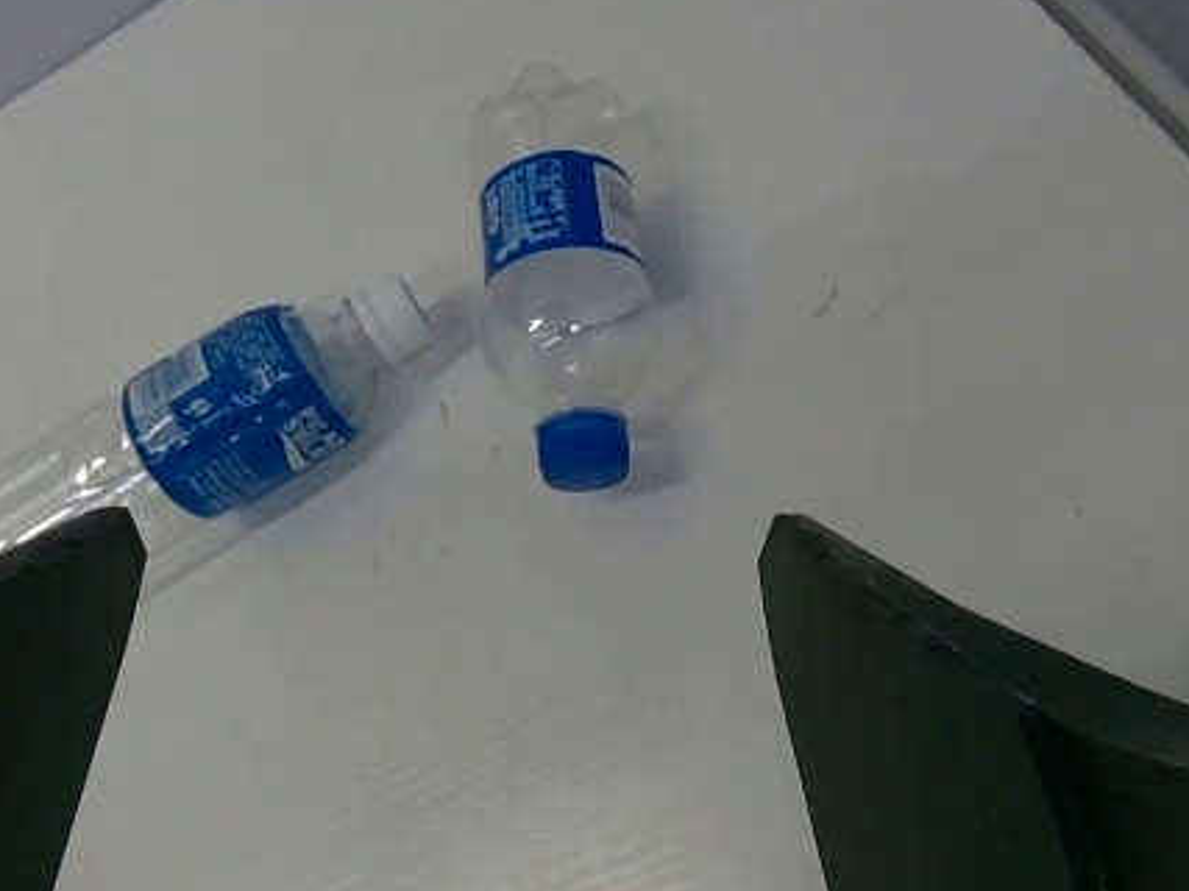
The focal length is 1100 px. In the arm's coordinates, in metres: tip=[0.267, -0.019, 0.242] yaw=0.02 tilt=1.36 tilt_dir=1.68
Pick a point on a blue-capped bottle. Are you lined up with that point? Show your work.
Blue-capped bottle: at (563, 279)
Spot straight below the gripper: (771, 770)
Gap right in the picture ≈ -0.040 m
Gap up in the picture ≈ 0.153 m
Picture right, in the arm's axes = (cos(yaw), sin(yaw)) = (cos(0.02), sin(0.02)) = (1.000, 0.020)
Picture up, in the arm's axes = (-sin(yaw), cos(yaw)) = (-0.020, 1.000)
Move = gap right · picture right + gap up · picture up = -0.040 · (1.000, 0.020) + 0.153 · (-0.020, 1.000) = (-0.043, 0.152) m
New position = tip + move = (0.267, -0.019) + (-0.043, 0.152) = (0.224, 0.133) m
Length of the move = √((-0.043)² + 0.152²) = 0.158 m
Lined up (within 0.02 m)? 0.158 ≥ 0.02, so no
